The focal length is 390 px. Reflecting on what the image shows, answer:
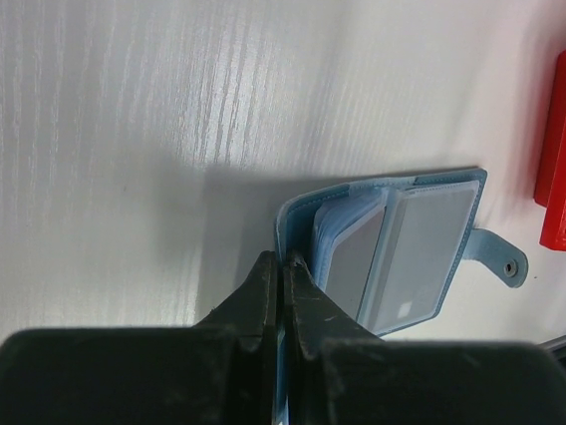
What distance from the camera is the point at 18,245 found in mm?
119

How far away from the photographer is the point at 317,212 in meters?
0.145

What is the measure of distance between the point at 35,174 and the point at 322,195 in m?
0.096

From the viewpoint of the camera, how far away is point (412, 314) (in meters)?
0.213

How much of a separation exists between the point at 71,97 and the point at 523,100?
0.224m

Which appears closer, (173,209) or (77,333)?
(77,333)

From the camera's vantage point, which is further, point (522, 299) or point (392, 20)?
point (522, 299)

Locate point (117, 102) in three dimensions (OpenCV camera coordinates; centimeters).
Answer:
(-5.0, -3.3, 11.6)

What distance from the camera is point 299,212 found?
143mm

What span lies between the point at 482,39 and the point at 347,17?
8.0 cm

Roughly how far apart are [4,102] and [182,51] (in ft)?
0.168

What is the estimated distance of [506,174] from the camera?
239 mm

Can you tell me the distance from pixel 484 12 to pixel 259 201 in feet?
0.437

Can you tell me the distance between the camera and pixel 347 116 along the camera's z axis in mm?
161

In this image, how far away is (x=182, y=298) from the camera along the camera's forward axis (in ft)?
0.521

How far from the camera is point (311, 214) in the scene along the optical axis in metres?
0.146

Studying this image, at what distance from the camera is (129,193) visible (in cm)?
13.0

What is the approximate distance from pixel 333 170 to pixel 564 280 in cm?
32.9

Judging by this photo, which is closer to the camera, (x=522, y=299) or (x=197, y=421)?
(x=197, y=421)

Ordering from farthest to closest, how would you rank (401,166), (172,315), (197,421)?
1. (401,166)
2. (172,315)
3. (197,421)

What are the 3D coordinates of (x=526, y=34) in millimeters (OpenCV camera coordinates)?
(122, -89, 194)

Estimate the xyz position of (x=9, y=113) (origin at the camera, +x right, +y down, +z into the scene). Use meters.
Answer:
(-0.075, -0.027, 0.104)

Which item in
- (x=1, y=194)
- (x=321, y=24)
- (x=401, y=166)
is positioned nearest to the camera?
(x=1, y=194)
